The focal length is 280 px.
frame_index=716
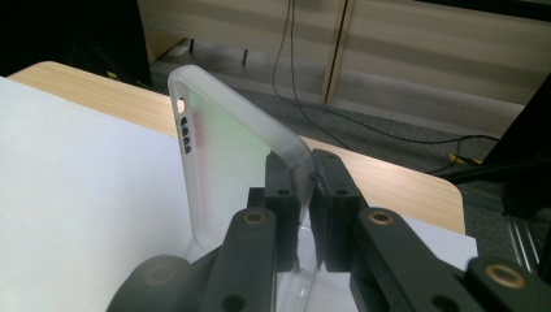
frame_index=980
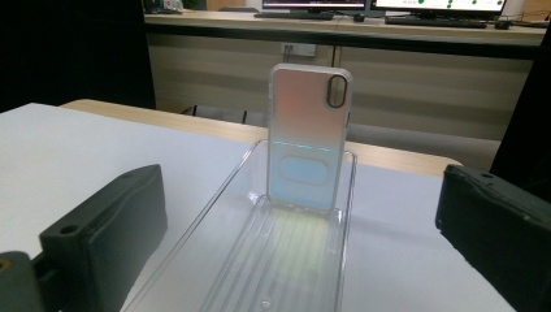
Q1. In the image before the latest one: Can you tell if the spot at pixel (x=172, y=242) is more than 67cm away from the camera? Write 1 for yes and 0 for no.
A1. 0

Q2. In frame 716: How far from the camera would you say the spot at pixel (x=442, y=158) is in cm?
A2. 141.6cm

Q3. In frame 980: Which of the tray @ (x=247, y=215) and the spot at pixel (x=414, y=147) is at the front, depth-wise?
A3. The tray @ (x=247, y=215)

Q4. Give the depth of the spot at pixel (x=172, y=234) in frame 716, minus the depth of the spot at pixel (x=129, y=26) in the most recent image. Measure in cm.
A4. -86.1cm

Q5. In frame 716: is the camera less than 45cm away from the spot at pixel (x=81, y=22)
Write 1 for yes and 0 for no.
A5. 0

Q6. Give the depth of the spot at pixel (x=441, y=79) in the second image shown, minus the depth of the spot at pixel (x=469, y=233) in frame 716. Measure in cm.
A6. 17.4cm

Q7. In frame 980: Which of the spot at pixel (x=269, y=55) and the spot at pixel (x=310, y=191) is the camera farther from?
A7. The spot at pixel (x=269, y=55)

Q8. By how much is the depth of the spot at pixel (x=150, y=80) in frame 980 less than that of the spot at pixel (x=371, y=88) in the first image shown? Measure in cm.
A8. 40.2cm

